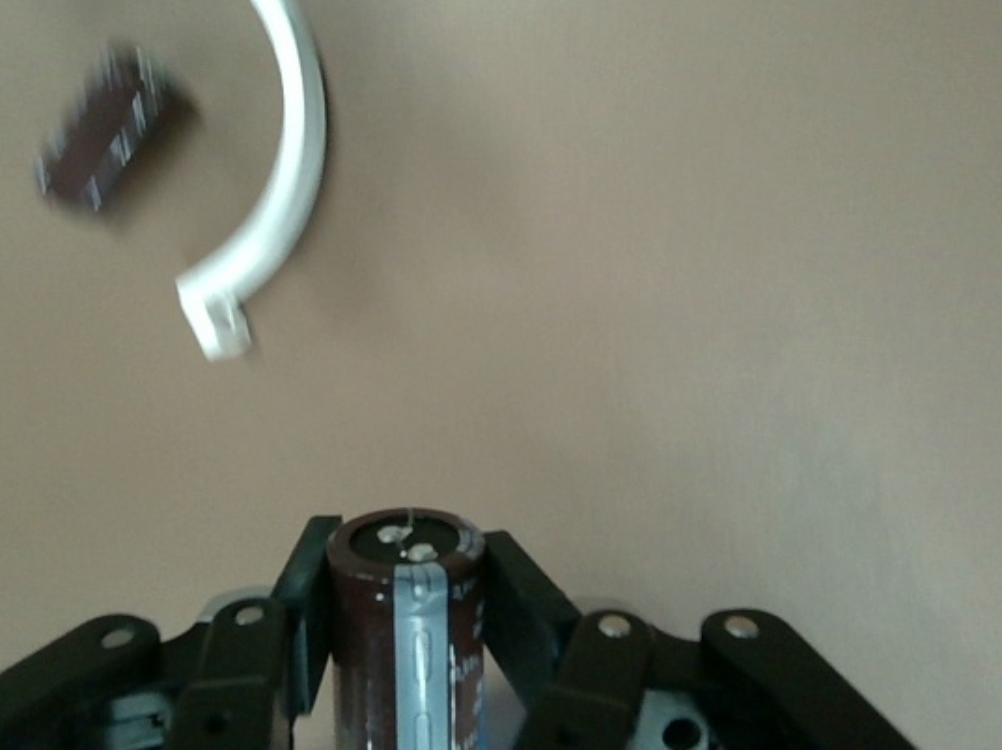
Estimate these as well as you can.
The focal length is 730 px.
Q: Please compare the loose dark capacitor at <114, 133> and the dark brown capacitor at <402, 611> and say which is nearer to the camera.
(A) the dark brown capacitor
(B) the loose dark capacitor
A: A
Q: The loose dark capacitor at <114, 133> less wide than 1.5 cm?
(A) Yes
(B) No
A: B
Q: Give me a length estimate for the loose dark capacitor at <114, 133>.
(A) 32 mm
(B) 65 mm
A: B
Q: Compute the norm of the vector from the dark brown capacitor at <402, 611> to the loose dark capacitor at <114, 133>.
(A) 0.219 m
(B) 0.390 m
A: A
